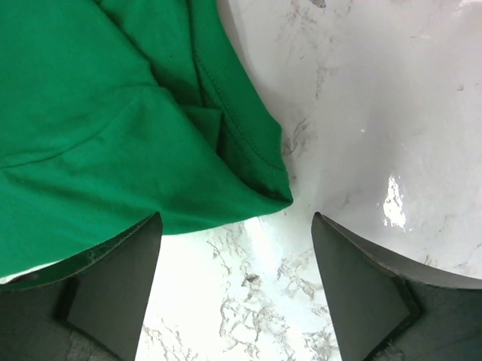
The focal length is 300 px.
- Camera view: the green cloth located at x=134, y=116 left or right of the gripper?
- Left!
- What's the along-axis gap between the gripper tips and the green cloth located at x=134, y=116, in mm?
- Approx. 47 millimeters.
